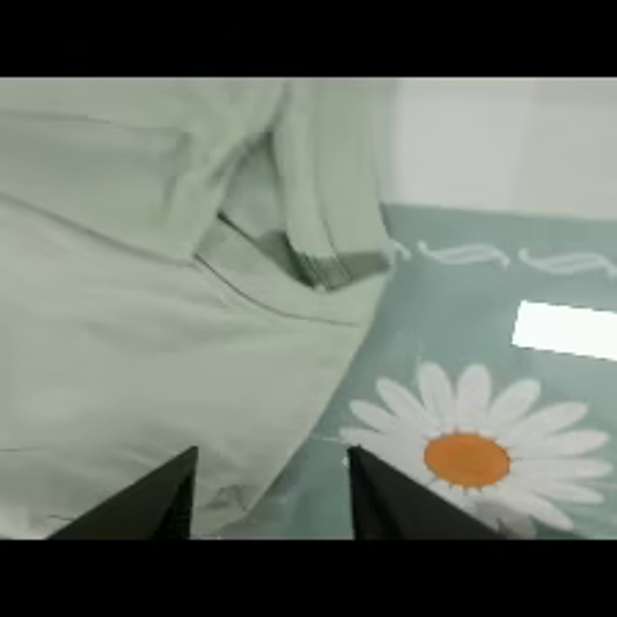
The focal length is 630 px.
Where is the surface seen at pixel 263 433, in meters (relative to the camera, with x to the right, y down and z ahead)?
(-0.003, 0.054, 0.372)

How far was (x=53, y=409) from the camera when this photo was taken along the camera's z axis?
410 mm

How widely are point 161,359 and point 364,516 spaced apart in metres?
0.20

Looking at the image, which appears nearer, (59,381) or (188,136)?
(188,136)

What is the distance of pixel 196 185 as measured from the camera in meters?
0.27

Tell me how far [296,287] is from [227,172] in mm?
64

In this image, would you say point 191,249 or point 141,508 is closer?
point 141,508

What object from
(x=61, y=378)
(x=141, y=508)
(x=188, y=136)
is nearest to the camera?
(x=141, y=508)

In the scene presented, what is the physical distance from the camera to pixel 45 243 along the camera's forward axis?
32.0 cm

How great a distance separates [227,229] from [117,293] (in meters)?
0.08

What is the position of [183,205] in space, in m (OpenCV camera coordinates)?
(-0.038, -0.061, 0.281)

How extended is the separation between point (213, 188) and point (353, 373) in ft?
0.39

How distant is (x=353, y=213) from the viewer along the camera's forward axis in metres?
0.27

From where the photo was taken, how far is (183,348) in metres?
0.34

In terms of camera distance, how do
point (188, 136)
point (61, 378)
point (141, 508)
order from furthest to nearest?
point (61, 378)
point (188, 136)
point (141, 508)

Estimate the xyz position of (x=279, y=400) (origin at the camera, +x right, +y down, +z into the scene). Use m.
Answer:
(0.006, 0.032, 0.350)

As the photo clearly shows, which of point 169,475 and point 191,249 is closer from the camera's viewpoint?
point 169,475

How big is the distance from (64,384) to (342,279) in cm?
19.9

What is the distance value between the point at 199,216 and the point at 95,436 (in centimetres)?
20.2

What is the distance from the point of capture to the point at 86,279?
329 millimetres

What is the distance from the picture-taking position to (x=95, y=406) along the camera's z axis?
15.75 inches

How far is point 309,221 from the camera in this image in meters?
0.27

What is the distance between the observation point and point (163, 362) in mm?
356
